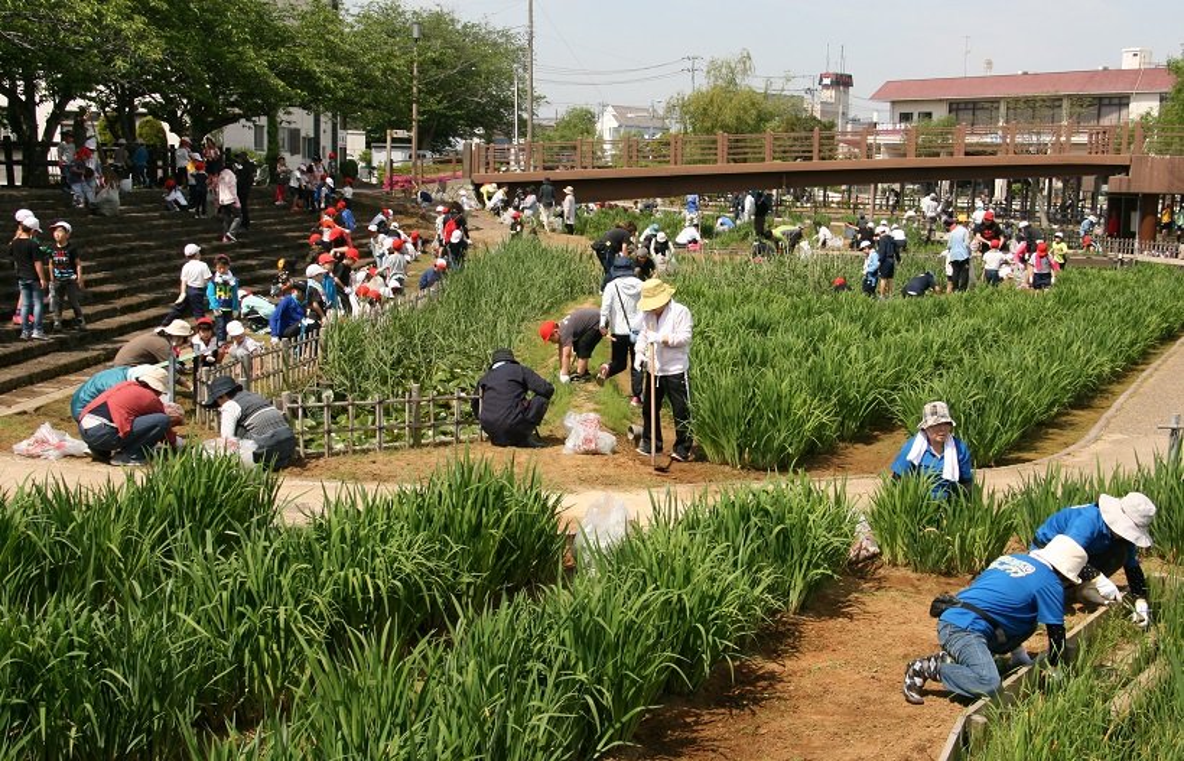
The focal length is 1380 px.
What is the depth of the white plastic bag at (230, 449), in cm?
972.7
